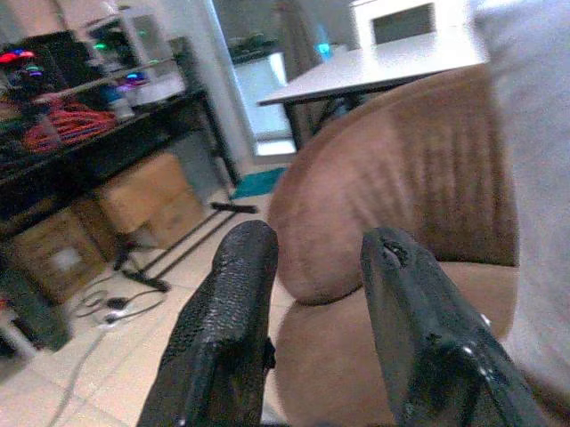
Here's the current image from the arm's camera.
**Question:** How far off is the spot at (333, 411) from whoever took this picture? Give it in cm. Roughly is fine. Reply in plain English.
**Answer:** The spot at (333, 411) lies at roughly 54 centimetres from the camera.

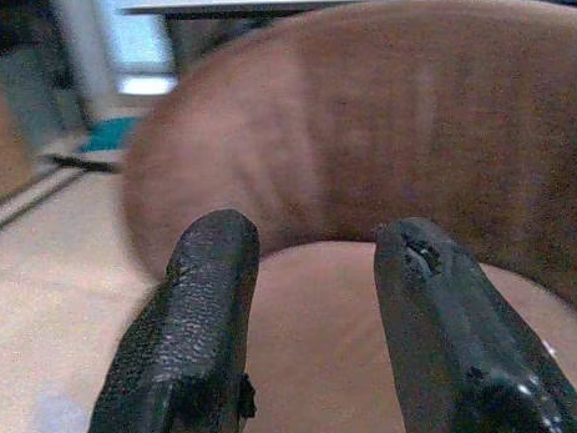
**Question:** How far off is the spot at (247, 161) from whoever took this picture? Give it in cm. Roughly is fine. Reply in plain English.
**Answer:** The spot at (247, 161) lies at roughly 77 centimetres from the camera.

